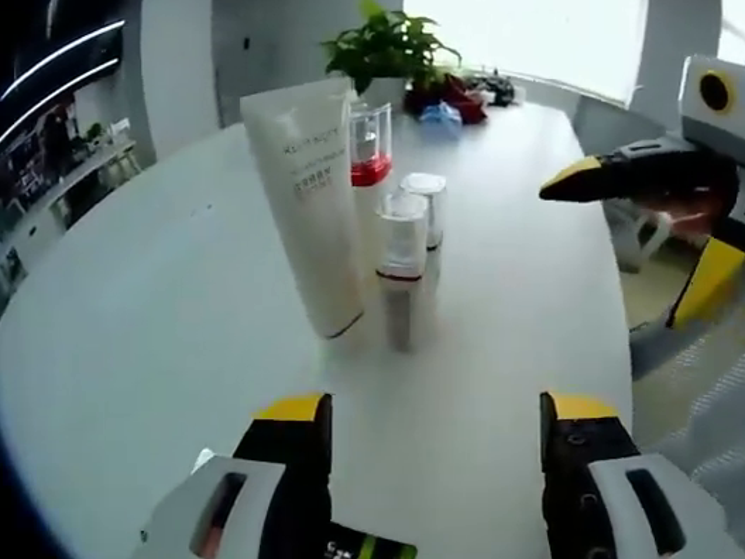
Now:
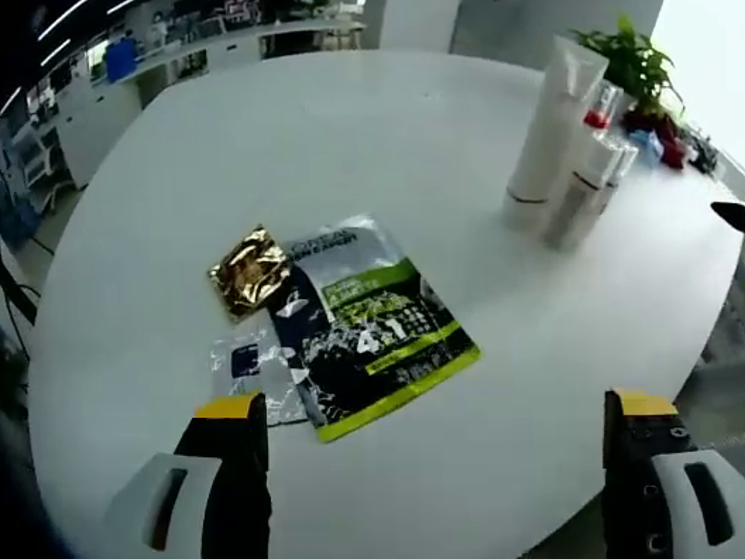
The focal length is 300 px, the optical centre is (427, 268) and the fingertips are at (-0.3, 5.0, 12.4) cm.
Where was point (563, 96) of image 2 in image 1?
[301, 188]
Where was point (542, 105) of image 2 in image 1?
[279, 212]
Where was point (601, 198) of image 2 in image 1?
[429, 276]
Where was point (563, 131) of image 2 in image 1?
[336, 234]
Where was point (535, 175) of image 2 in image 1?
[330, 305]
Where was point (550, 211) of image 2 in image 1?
[377, 324]
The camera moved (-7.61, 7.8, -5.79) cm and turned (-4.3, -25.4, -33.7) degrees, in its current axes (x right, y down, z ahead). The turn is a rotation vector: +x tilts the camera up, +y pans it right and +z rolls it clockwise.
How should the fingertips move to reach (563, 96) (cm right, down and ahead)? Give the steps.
Same point in image 1: (301, 188)
Lens distortion: too large to triangulate
Estimated depth ≈ 18.3 cm
Right of the camera ≈ 10.4 cm
Down from the camera ≈ -13.1 cm
From the fingertips = (right, down, depth) - fingertips = (10.4, -13.1, 18.3) - (-0.3, 5.0, 12.4) = (10.7, -18.1, 5.9) cm
Between the fingers? no
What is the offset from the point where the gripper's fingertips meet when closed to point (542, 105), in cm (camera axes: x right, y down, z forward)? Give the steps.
Same point in image 1: (279, 212)
Lens distortion: too large to triangulate
Estimated depth ≈ 19.9 cm
Right of the camera ≈ 9.1 cm
Down from the camera ≈ -13.0 cm
From the fingertips = (right, down, depth) - fingertips = (9.1, -13.0, 19.9) - (-0.3, 5.0, 12.4) = (9.4, -18.0, 7.5) cm
Between the fingers? no
